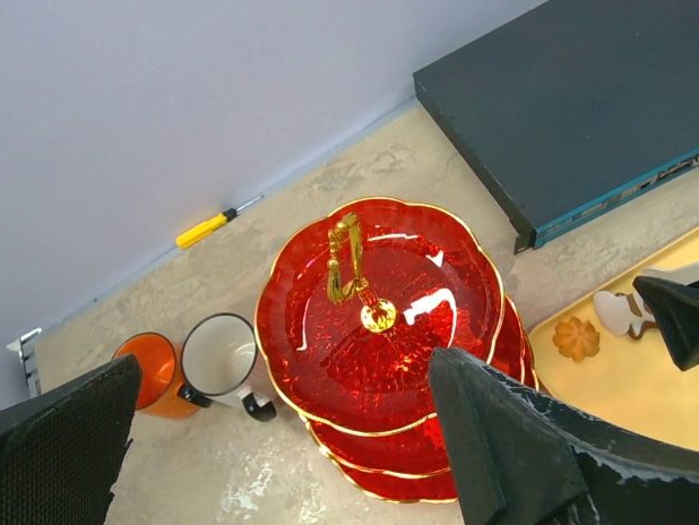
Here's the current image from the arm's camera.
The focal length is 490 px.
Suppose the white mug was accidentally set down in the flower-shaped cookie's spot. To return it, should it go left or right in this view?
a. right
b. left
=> b. left
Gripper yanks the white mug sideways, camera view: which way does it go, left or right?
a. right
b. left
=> a. right
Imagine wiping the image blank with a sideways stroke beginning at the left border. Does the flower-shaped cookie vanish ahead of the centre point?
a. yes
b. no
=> b. no
